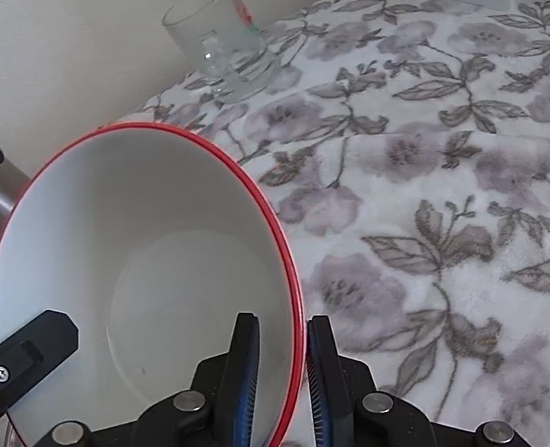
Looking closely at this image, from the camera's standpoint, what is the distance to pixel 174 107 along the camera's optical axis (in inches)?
18.53

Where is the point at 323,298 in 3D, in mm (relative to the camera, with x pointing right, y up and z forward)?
(31, -48, 251)

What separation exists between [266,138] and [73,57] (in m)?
0.337

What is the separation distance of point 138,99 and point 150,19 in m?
0.125

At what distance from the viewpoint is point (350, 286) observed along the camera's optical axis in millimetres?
247

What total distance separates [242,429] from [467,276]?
18.5cm

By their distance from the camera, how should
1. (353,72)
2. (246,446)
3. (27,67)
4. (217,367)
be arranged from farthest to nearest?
(27,67)
(353,72)
(217,367)
(246,446)

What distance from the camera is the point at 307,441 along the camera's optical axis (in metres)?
0.206

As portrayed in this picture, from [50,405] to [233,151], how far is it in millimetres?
286

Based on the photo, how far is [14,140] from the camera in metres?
0.525

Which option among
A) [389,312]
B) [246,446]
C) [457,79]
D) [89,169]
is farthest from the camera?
[457,79]

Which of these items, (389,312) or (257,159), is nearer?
(389,312)

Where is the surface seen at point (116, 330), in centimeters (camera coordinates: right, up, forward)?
(-6.8, -4.5, 15.6)

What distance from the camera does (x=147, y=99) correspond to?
0.552 metres

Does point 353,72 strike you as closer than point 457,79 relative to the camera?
No

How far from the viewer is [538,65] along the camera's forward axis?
26.4 cm

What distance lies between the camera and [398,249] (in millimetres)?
245

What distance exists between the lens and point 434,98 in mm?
295

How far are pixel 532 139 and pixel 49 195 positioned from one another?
0.287m

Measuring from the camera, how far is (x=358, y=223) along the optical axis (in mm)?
267

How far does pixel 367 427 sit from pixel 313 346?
1.17 inches

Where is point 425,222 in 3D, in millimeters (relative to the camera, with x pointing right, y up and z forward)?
(96, 1, 241)

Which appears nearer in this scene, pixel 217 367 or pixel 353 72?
pixel 217 367
